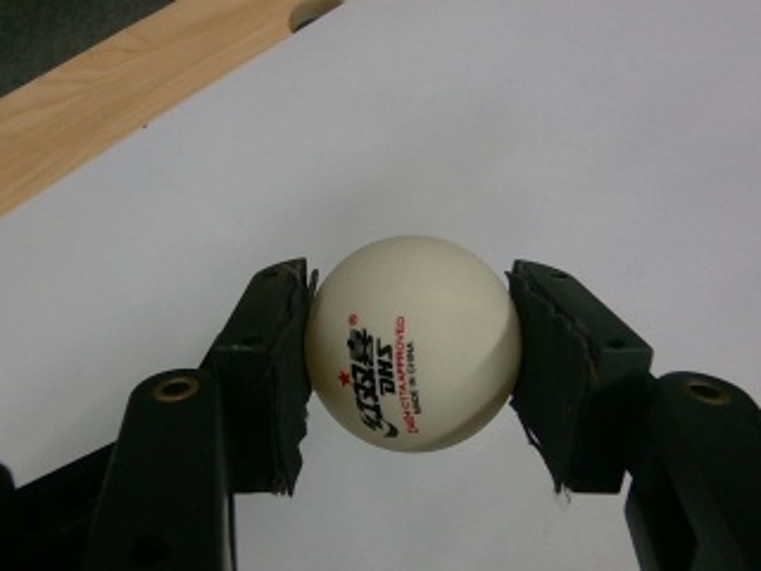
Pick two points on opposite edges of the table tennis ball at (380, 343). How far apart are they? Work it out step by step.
Physical size ~ 3.8 cm
Edges: (305, 343), (519, 343)
Apparent size = 519 - 305 = 214 px
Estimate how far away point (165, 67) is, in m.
0.347
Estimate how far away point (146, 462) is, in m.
0.057
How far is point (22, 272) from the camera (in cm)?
26.5
